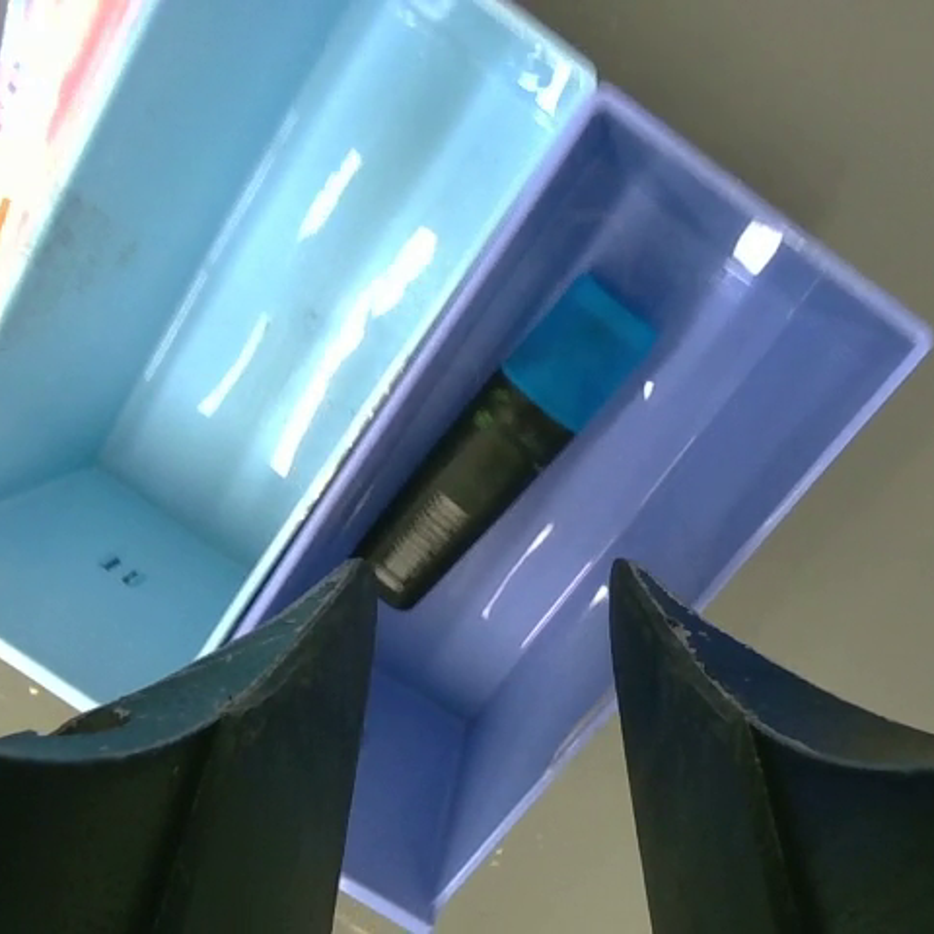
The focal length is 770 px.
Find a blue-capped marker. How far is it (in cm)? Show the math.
Pixel: (495, 458)
Opposite edges: (464, 414), (534, 476)
Apparent size = √((534 - 464)² + (476 - 414)²) = 94 px
True size ≈ 2.5 cm
Depth = focal length · true size / apparent size = 770 · 2.5 / 94 = 20.5 cm
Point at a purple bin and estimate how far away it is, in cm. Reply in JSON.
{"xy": [775, 469], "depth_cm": 15.5}
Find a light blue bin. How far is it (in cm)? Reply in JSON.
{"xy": [183, 390], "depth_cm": 22.3}
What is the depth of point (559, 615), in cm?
22.4
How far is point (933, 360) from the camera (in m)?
0.200
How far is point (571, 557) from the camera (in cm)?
22.2
